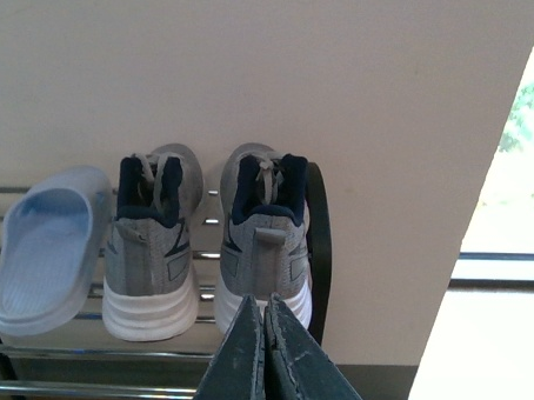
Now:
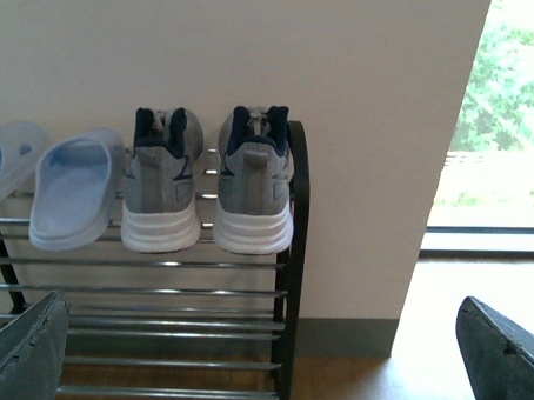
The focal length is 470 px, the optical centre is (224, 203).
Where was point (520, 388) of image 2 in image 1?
on the gripper
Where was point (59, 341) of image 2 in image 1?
on the gripper
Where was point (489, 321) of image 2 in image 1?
on the gripper
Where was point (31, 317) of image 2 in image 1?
on the gripper
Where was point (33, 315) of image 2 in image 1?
on the gripper
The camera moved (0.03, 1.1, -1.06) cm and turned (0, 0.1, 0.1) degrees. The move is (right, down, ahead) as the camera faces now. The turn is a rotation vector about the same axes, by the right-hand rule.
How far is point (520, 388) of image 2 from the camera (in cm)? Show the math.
In image 1: it moves with the camera, so can't triangulate
Estimated depth ≈ 8.0 cm
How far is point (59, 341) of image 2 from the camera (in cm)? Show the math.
In image 1: it moves with the camera, so can't triangulate
Estimated depth ≈ 9.3 cm
